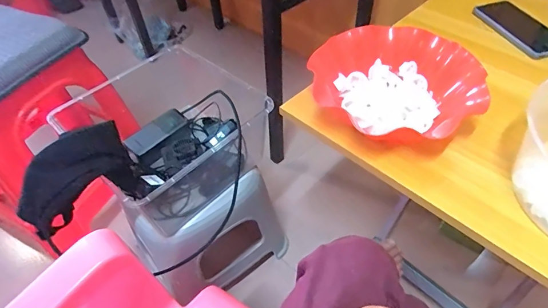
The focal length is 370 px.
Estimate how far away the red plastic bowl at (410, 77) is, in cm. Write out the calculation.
Opposite edges: (312, 85), (490, 96)
Physical span ≈ 26.1 cm
Apparent span = √((490 − 312)² + (96 − 85)²) = 178 px
Distance from the camera = focal length × physical span ÷ apparent span = 370 × 26.1 ÷ 178 = 54.3 cm
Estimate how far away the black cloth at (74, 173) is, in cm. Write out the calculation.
Opposite edges: (17, 214), (133, 162)
Physical span ≈ 19.4 cm
Apparent span = √((133 − 17)² + (214 − 162)²) = 127 px
Distance from the camera = focal length × physical span ÷ apparent span = 370 × 19.4 ÷ 127 = 56.5 cm
